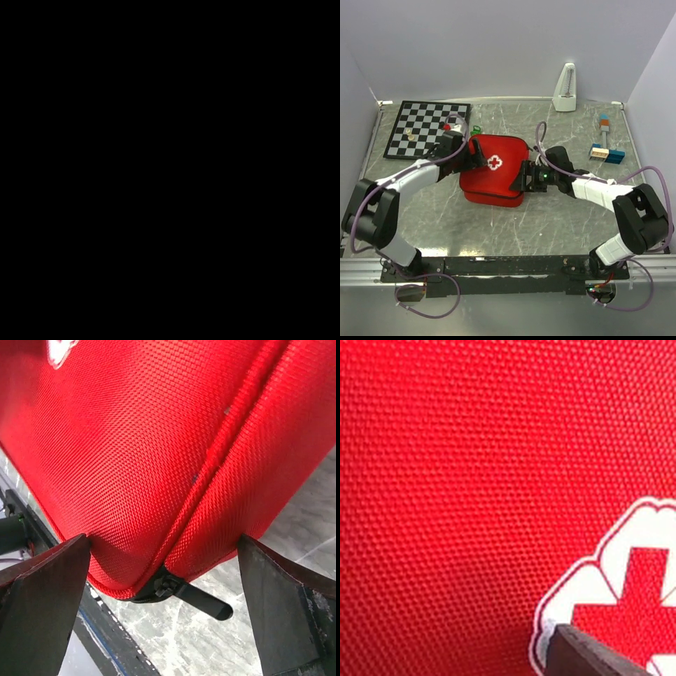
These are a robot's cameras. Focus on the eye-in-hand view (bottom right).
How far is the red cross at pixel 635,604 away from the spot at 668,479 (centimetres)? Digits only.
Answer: 3.2
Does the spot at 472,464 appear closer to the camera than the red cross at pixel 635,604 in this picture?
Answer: Yes.
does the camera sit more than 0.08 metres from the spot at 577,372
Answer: Yes.
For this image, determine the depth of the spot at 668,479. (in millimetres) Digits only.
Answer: 171
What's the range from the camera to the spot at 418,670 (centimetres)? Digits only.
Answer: 13.2
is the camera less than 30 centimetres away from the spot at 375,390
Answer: Yes.
